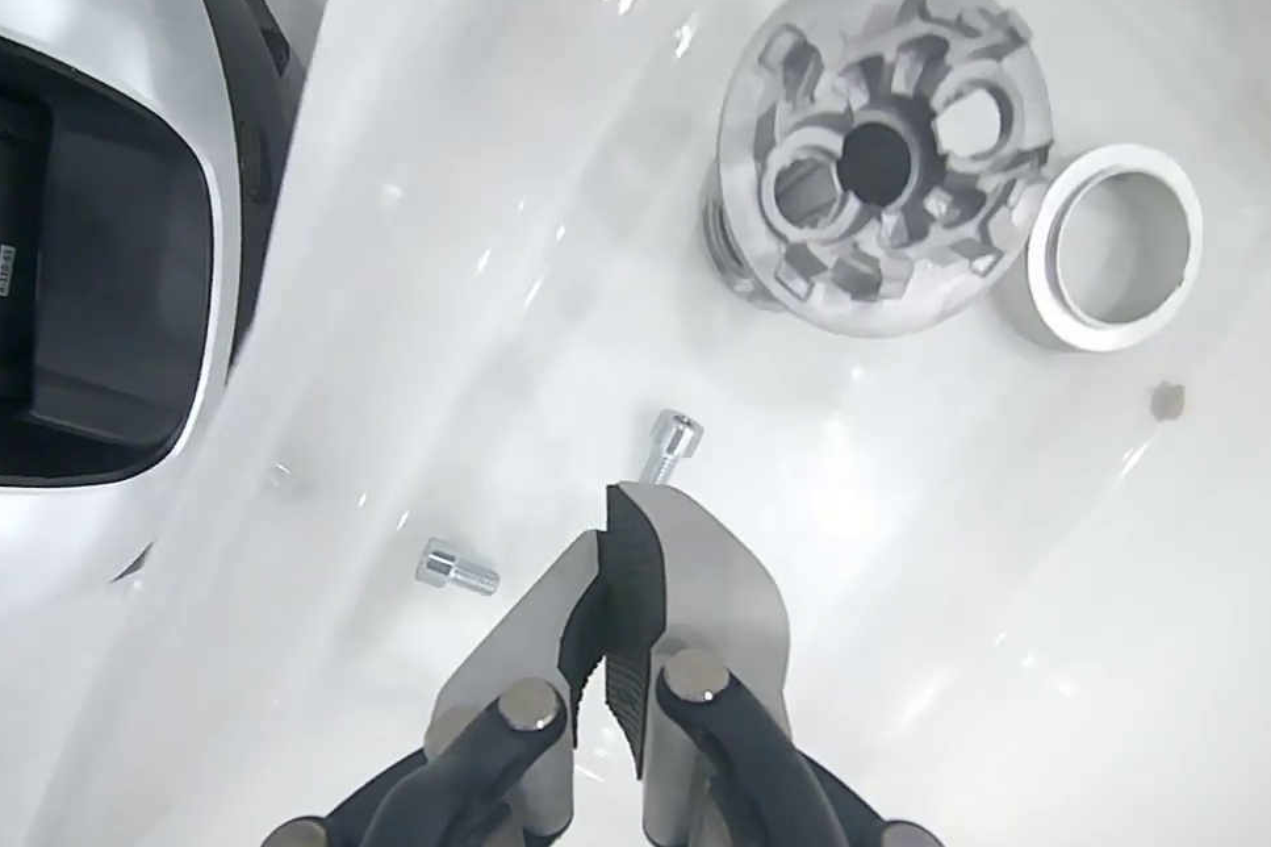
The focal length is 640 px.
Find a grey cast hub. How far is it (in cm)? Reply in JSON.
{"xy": [889, 197], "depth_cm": 9.9}
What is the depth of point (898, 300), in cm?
10.5
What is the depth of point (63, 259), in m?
0.459
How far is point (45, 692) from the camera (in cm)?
71.7
